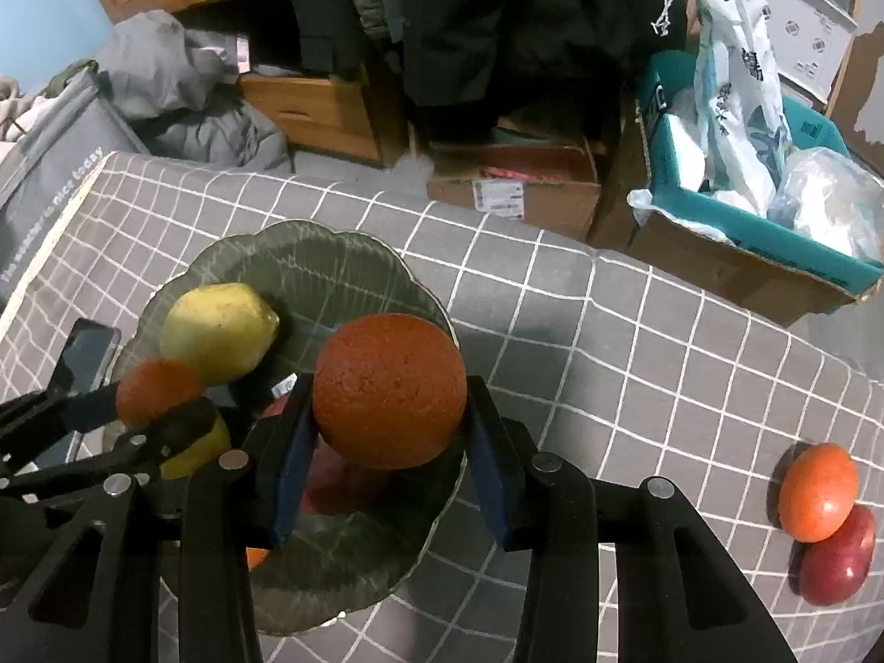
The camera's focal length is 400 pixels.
From the camera's viewpoint, the farther of the cardboard box at [550, 184] and the teal bin is the cardboard box.
Of the orange at [389, 386] and the green plate, the shallower in depth is the orange.
The orange at [389, 386] has a width of 4.0 centimetres.
